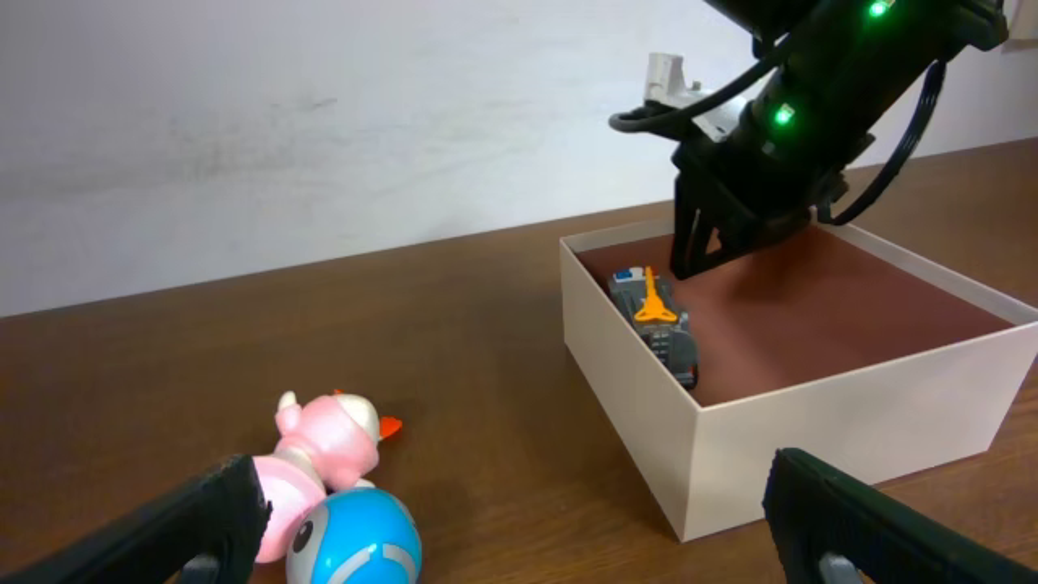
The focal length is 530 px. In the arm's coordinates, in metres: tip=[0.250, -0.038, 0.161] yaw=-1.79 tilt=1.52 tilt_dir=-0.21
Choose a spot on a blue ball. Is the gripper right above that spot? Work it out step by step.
Blue ball: pixel (354, 542)
Where the gripper would land: below the image
Offset right in the image ≈ -0.080 m
Offset up in the image ≈ 0.074 m
Image right, in the arm's axes = (cos(yaw), sin(yaw)) = (cos(-1.79), sin(-1.79)) = (-0.217, -0.976)
Image up, in the arm's axes = (-sin(yaw), cos(yaw)) = (0.976, -0.217)
Move = offset right × image right + offset up × image up = -0.080 × (-0.217, -0.976) + 0.074 × (0.976, -0.217) = (0.090, 0.062) m
Target = tip + move = (0.250, -0.038) + (0.090, 0.062) = (0.340, 0.024) m
Length of the move = √(0.090² + 0.062²) = 0.109 m
Lined up (within 0.02 m)? 0.109 ≥ 0.02, so no
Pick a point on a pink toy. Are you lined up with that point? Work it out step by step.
Pink toy: pixel (326, 453)
Where the gripper would land: below the image
Offset right in the image ≈ -0.122 m
Offset up in the image ≈ 0.148 m
Image right, in the arm's axes = (cos(yaw), sin(yaw)) = (cos(-1.79), sin(-1.79)) = (-0.217, -0.976)
Image up, in the arm's axes = (-sin(yaw), cos(yaw)) = (0.976, -0.217)
Move = offset right × image right + offset up × image up = -0.122 × (-0.217, -0.976) + 0.148 × (0.976, -0.217) = (0.171, 0.087) m
Target = tip + move = (0.250, -0.038) + (0.171, 0.087) = (0.421, 0.049) m
Length of the move = √(0.171² + 0.087²) = 0.192 m
Lined up (within 0.02 m)? 0.192 ≥ 0.02, so no
